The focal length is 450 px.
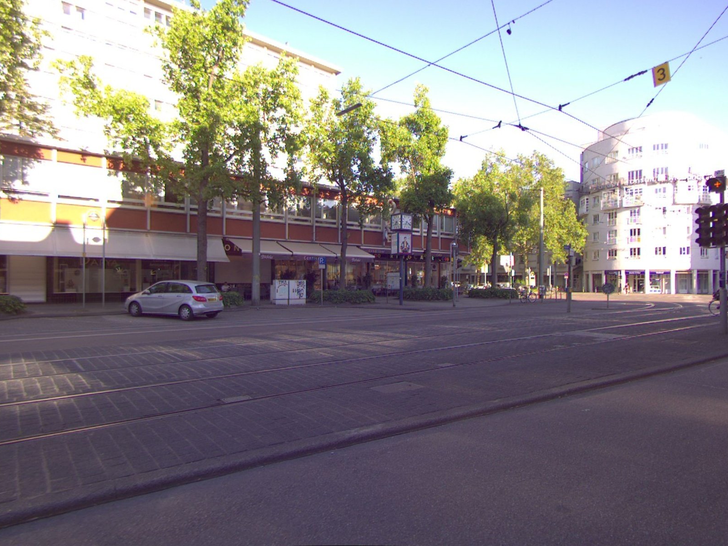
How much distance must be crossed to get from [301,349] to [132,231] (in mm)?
20215

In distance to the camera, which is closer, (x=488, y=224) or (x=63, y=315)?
(x=63, y=315)

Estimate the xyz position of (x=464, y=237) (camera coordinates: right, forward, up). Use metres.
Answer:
(8.51, 38.37, 2.86)

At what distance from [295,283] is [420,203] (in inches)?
440

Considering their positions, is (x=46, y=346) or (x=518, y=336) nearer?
(x=46, y=346)

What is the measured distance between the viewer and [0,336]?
1138 centimetres

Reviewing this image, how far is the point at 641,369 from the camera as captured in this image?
23.8 ft

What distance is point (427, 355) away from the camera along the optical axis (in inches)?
317

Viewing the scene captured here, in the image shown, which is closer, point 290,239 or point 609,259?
point 290,239

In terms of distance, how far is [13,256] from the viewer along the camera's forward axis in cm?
2283

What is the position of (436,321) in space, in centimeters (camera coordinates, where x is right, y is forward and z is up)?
(231, 1453, -149)

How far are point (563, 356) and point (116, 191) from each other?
24.3 metres

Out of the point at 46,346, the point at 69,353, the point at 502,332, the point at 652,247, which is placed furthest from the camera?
the point at 652,247

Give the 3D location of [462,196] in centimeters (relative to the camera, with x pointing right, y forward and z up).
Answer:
(850, 3904, 632)

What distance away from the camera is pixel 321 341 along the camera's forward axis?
9742 mm

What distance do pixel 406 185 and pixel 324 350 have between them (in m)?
25.6

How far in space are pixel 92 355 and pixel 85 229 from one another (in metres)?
18.8

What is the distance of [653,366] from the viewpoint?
755cm

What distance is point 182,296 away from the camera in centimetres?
1770

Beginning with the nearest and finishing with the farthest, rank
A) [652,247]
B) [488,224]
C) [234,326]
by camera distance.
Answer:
1. [234,326]
2. [488,224]
3. [652,247]

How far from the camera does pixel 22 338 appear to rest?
1103 centimetres

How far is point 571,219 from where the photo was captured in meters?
71.5

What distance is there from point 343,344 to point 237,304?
1495 centimetres
